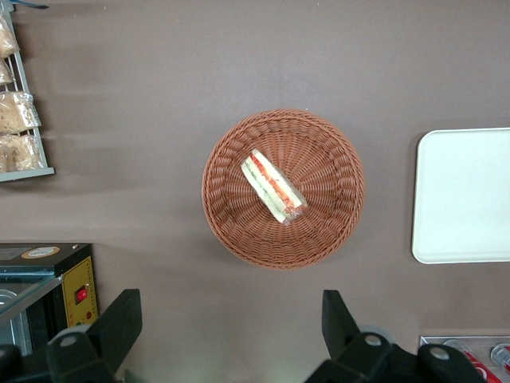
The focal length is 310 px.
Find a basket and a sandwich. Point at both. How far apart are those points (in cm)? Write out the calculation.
Basket: at (319, 231), depth ≈ 60.7 cm
Sandwich: at (273, 188), depth ≈ 51.2 cm
Gap in the image plane ≈ 12.5 cm
Depth gap = 60.7 − 51.2 = 9.5 cm
Total distance = √(gap in the image plane² + depth gap²) = √(12.5² + 9.5²) = 15.7 cm
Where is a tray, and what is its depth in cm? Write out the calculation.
Pixel: (466, 195)
Edges: (460, 129), (460, 262)
Apparent size = 262 − 129 = 133 px
Actual size ≈ 26.7 cm
Distance = focal length × actual size / apparent size = 310 × 26.7 / 133 = 62.2 cm
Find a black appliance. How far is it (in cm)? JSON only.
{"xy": [48, 279], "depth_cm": 52.1}
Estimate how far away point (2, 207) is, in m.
0.636
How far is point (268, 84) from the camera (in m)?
0.578
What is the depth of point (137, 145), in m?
0.606
